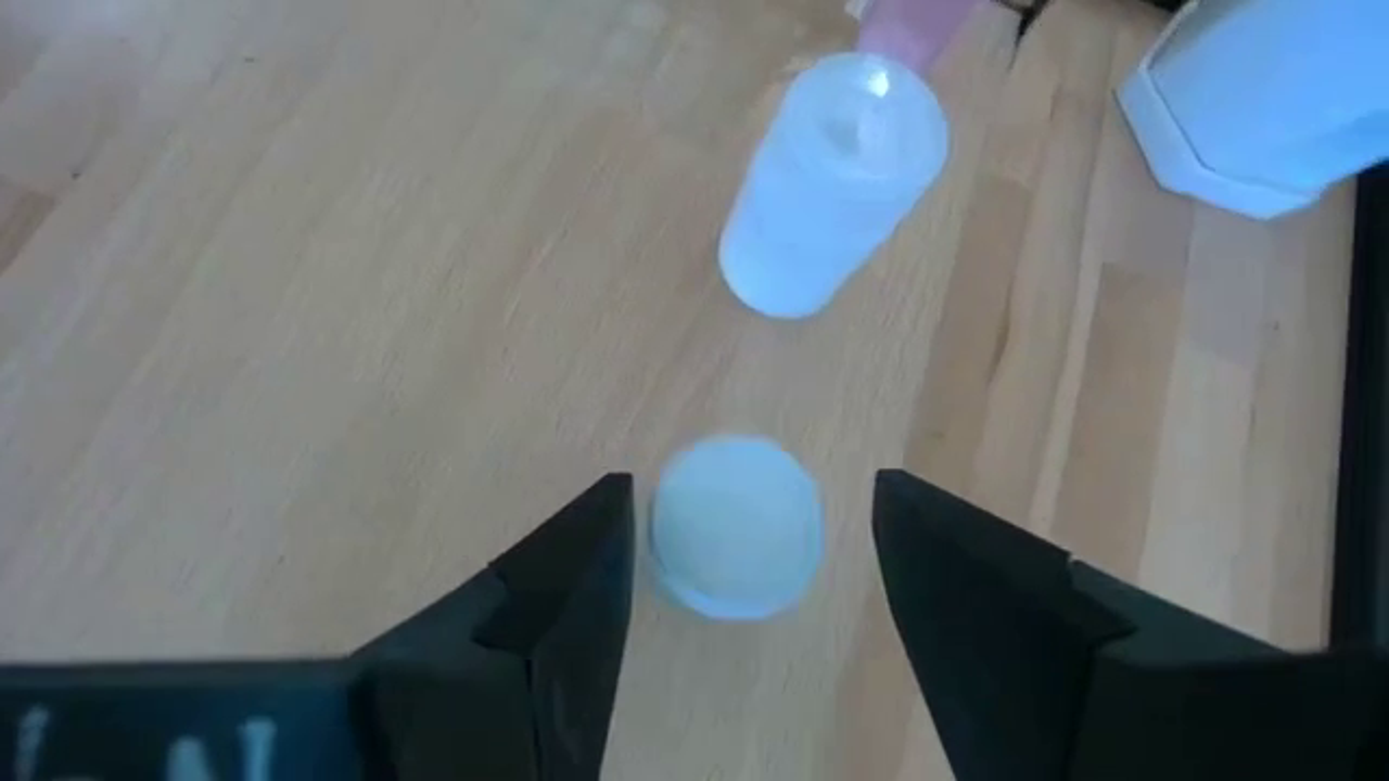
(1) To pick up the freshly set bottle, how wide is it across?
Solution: 2.6 centimeters
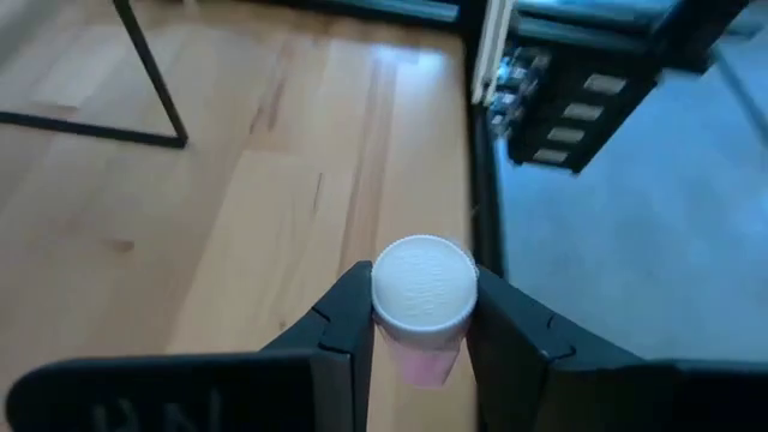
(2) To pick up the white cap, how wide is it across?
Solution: 2.4 centimeters
